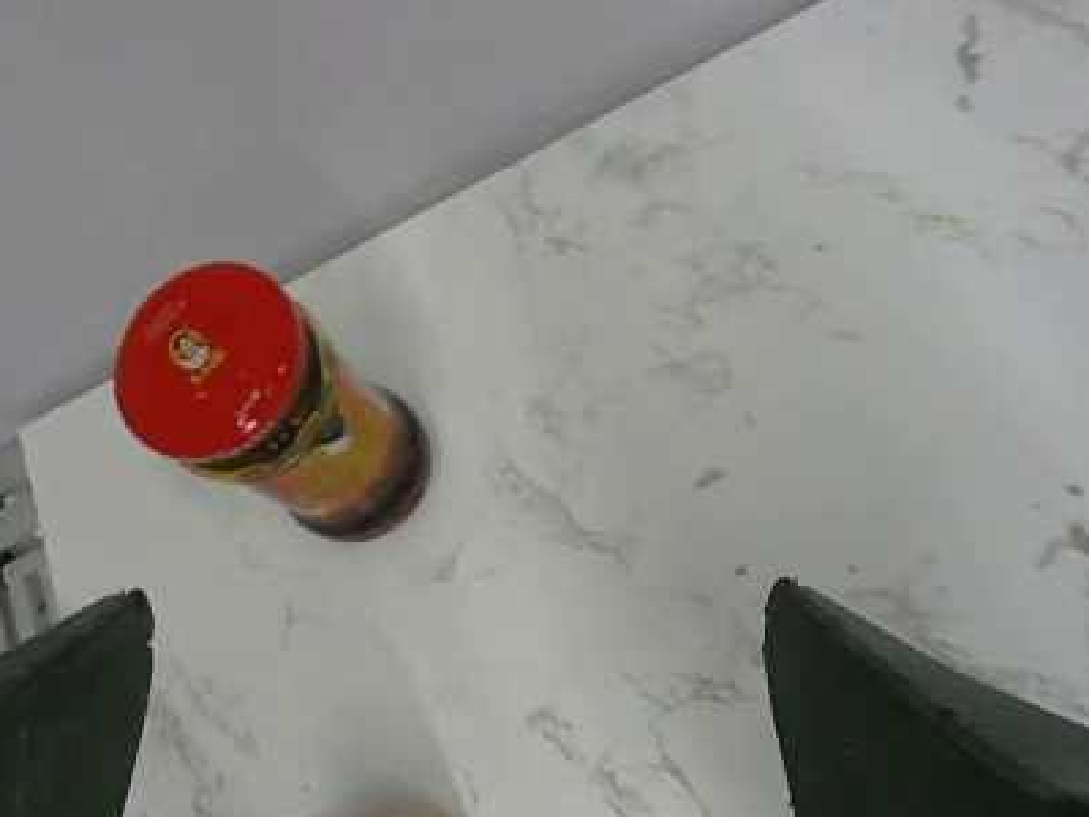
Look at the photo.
Edge to edge, the jar at pixel (230, 382) spans 6 centimetres.
The range from the camera to the jar at pixel (230, 382) is 33 centimetres.
